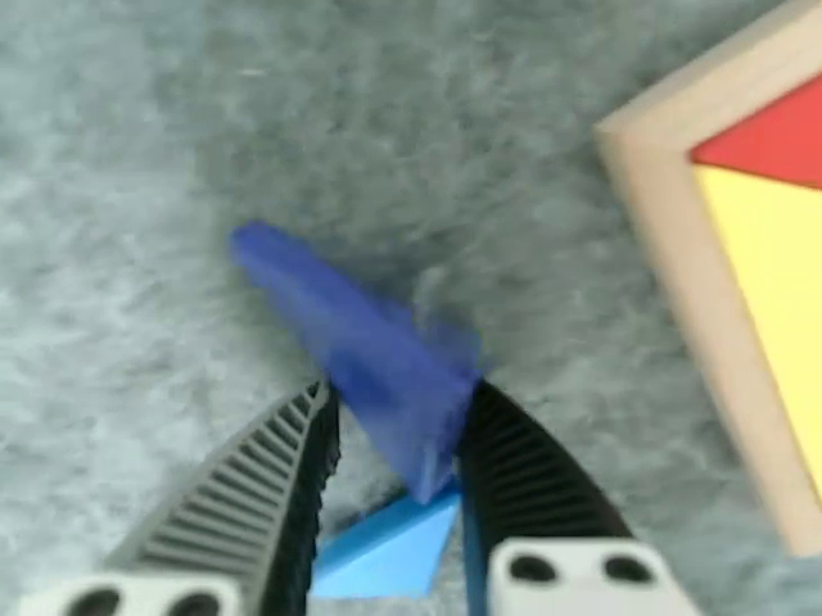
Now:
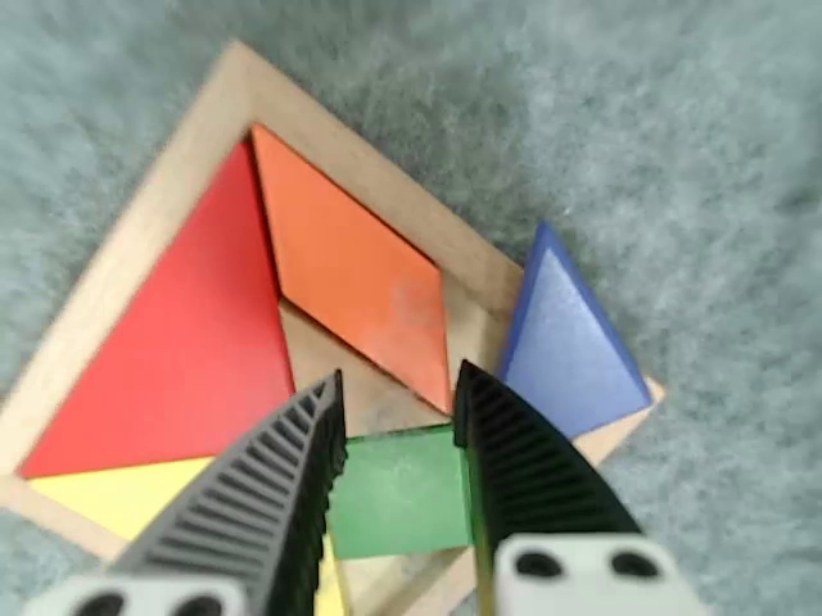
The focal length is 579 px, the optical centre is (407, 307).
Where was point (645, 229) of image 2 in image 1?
out of view
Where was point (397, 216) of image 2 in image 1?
out of view
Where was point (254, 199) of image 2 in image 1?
out of view
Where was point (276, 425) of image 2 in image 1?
on the gripper
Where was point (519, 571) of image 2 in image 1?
on the gripper
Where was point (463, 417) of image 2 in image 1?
on the gripper
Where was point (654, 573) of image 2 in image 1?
on the gripper
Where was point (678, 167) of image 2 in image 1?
out of view
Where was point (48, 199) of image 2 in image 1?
out of view
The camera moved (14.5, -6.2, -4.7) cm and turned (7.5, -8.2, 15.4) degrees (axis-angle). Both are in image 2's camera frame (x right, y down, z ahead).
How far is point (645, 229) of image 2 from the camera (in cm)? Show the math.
Match in image 1: out of view, so can't triangulate
Estimated depth: about 13.4 cm
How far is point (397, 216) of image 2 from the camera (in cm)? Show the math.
Match in image 1: out of view, so can't triangulate
Estimated depth: about 12.1 cm
